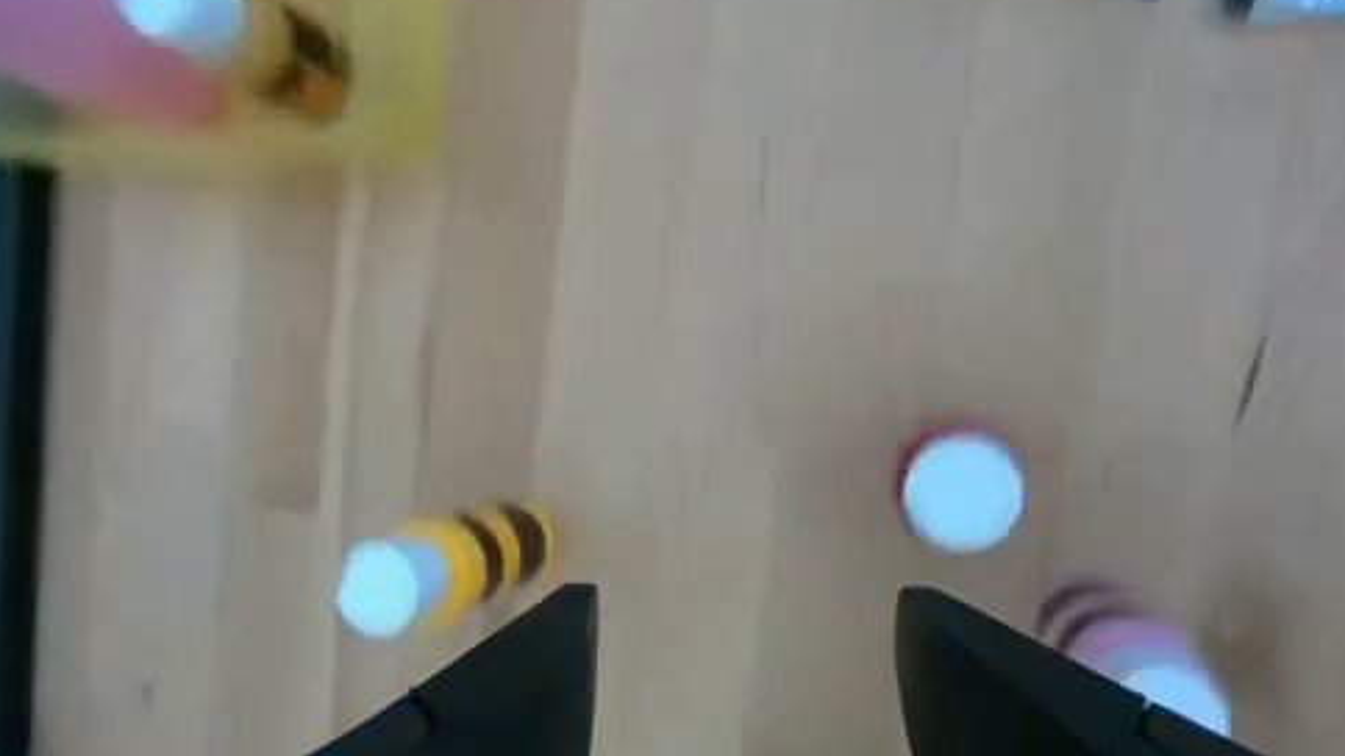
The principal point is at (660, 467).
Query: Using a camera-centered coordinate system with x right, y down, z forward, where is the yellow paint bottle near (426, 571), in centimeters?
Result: (-6.8, 3.0, 26.1)
